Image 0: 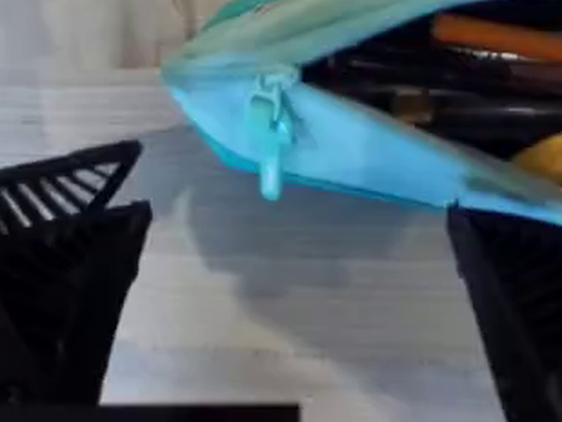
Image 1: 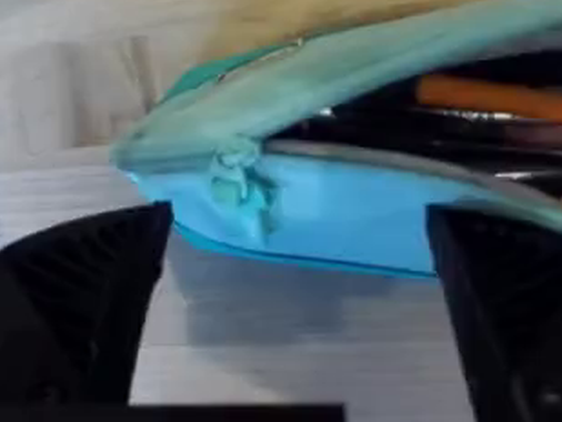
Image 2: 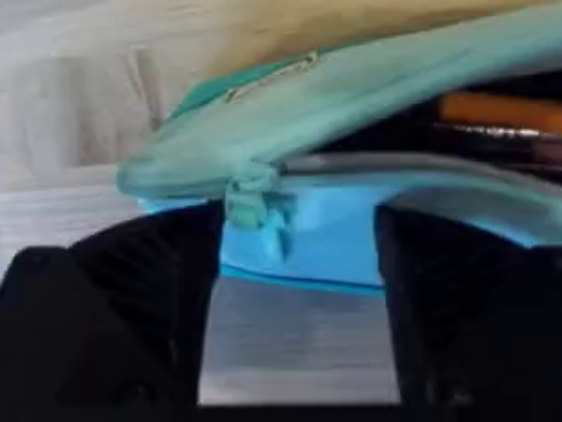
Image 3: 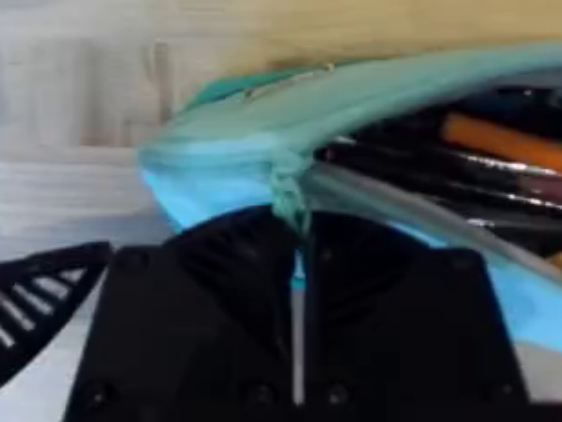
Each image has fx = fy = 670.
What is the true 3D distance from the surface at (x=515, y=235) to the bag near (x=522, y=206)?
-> 0.4 inches
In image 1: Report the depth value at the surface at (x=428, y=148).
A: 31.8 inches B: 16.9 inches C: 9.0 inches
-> C
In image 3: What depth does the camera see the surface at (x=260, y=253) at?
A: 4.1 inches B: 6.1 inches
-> B
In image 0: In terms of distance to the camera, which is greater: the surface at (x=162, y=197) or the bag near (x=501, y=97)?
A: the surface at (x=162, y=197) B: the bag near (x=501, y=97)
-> A
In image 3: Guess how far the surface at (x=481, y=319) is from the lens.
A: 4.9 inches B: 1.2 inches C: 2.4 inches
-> A
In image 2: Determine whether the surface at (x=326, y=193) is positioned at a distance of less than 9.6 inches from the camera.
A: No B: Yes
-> B
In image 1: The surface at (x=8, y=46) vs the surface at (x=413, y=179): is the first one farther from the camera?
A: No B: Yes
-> B
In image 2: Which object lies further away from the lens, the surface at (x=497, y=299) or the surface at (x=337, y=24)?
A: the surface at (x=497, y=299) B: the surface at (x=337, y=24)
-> B
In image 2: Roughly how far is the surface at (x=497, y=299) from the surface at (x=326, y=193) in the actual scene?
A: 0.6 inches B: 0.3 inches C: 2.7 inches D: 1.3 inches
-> C
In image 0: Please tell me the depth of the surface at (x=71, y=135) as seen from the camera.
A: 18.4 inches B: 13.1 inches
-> B
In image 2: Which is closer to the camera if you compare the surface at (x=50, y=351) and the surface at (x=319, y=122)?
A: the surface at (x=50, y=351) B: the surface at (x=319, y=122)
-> A
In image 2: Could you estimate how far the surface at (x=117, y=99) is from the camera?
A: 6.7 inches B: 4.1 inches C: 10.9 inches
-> C
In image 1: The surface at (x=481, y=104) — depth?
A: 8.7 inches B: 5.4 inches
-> A
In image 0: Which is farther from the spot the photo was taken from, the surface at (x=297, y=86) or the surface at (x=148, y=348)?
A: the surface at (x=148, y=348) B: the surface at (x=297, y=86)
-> A
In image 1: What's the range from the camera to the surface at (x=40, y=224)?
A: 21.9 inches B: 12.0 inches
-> B
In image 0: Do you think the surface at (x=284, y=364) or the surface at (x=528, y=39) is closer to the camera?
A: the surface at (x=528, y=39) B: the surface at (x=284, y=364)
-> A
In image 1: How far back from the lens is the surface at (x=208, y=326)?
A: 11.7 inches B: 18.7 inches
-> A
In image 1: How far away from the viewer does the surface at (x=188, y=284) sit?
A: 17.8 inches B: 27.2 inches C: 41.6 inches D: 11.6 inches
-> D
